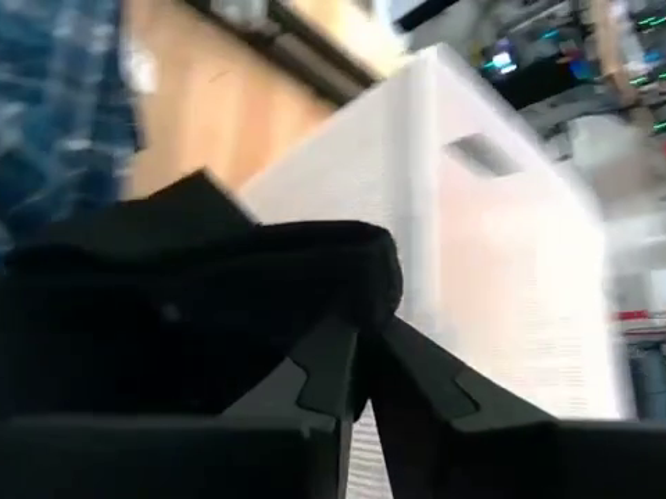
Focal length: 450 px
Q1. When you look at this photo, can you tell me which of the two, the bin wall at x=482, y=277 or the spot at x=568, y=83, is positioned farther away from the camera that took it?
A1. The spot at x=568, y=83.

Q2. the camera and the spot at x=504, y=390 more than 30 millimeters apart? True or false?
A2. True.

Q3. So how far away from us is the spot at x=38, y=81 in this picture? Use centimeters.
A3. About 23.3 centimeters.

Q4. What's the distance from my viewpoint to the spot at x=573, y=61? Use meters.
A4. Somewhere near 2.619 meters.

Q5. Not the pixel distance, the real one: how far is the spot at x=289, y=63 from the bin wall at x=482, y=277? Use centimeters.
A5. Looks like 32.3 centimeters.

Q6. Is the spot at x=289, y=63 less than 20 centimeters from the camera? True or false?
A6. False.

